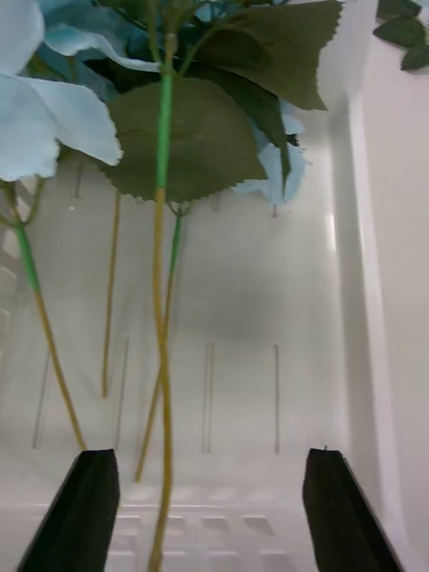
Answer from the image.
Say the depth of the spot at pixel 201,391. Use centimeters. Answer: 24.3 cm or so.
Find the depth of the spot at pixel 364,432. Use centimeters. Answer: Around 23.3 cm.
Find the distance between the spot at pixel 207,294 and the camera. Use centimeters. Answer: It's roughly 26.4 cm from the lens.
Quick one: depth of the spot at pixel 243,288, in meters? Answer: 0.268 m.
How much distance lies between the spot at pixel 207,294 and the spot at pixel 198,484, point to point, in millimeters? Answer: Somewhere around 129 mm.
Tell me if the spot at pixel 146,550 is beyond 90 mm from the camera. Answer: Yes.
